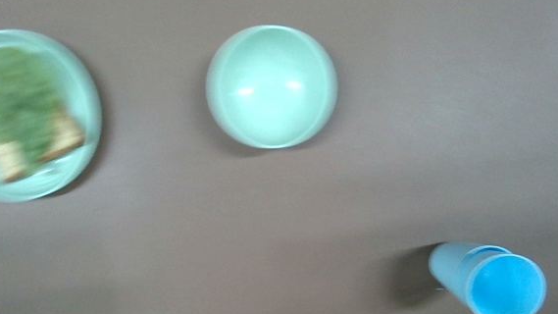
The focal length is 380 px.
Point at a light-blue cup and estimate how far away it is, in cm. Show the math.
Pixel: (499, 283)
Opposite edges: (431, 252), (540, 307)
Apparent size = √((540 − 431)² + (307 − 252)²) = 122 px
Actual size ≈ 13.8 cm
Distance = focal length × actual size / apparent size = 380 × 13.8 / 122 = 43.0 cm
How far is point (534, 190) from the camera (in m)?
0.50
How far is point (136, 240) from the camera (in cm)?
49.5
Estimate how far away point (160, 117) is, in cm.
47.9
